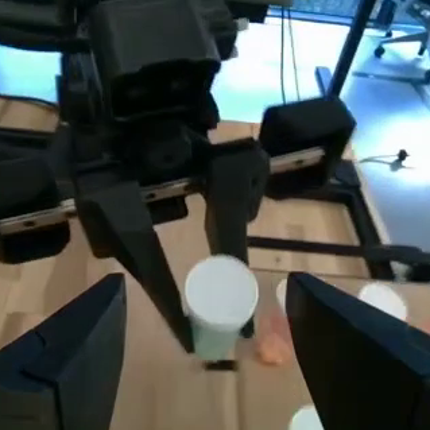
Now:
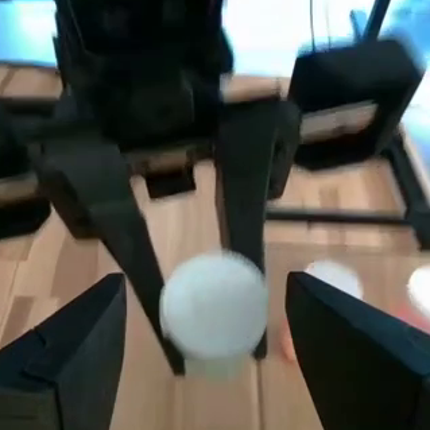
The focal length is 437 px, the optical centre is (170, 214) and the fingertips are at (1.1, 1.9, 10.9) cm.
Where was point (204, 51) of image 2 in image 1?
[198, 114]
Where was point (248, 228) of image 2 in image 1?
[235, 243]
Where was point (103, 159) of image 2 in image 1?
[128, 193]
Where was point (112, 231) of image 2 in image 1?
[135, 248]
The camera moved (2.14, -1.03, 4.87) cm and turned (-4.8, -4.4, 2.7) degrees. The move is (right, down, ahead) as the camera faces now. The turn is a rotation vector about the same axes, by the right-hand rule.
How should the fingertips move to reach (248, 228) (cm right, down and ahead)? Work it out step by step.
Same point in image 1: (235, 243)
Lens distortion: small
With the camera's turn undone = (235, 243) rotated by (4.8, 4.4, -2.7) degrees = (270, 203)
Disparity in y = 203 - 228 = -25 px
Pixels from centre = 203 - 214 = -11 px
Depth = (focal length * move down - pixels from centre * move ahead) / disparity = (437 * (-1.03) - (-11) * 4.87) / (-25) = (-450.11 - (-53.57)) / (-25) = -396.54 / (-25) = 15.9 cm
Right of the camera = (x - centre x) * depth / focal length = (248 - 170) * 15.9 / 437 = 2.8 cm
Down from the camera = (y - centre y) * depth / focal length = (228 - 214) * 15.9 / 437 = 0.5 cm
From the fingertips = (right, down, depth) - fingertips = (2.8, 0.5, 15.9) - (1.1, 1.9, 10.9) = (1.7, -1.4, 5.0) cm
Between the fingers? no
